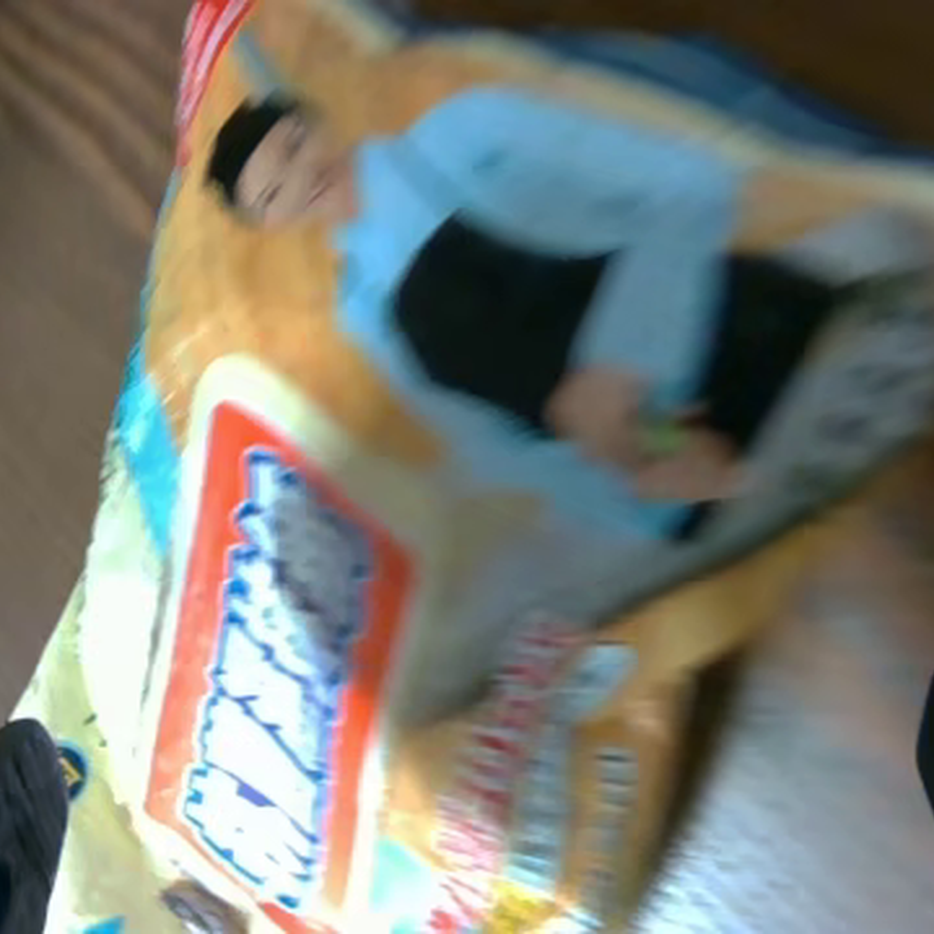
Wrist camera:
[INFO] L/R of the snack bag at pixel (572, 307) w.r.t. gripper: right
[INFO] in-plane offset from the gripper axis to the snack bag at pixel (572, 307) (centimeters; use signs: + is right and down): (1.1, -4.9)
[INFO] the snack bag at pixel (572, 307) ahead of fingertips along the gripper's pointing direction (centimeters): 1.7
